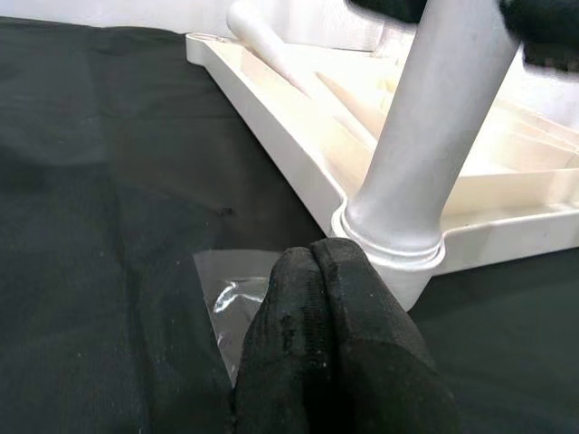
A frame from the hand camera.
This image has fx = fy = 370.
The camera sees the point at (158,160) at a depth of 261 millimetres.
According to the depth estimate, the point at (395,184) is 150 millimetres from the camera.
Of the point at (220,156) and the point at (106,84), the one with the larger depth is the point at (106,84).
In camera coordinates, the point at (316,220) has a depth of 210 millimetres.
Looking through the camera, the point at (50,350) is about 138 millimetres away.
